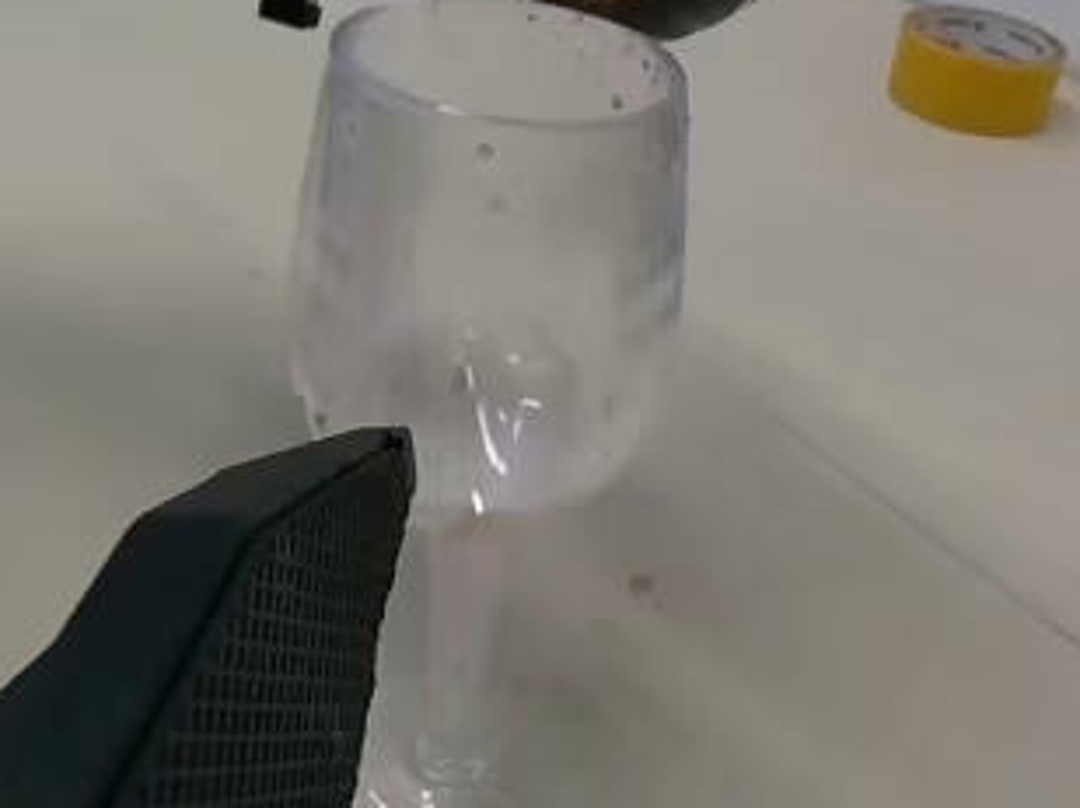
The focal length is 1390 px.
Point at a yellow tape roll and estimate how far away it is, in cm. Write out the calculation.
Position in the image: (980, 75)
Edges: (900, 55), (1057, 90)
Size in the image = √((1057 - 900)² + (90 - 55)²) = 161 px
Actual size ≈ 8.1 cm
Distance from the camera = focal length × actual size / size in the image = 1390 × 8.1 / 161 = 69.9 cm
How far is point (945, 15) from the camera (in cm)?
74.4
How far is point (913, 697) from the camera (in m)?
0.356
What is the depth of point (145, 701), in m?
0.063
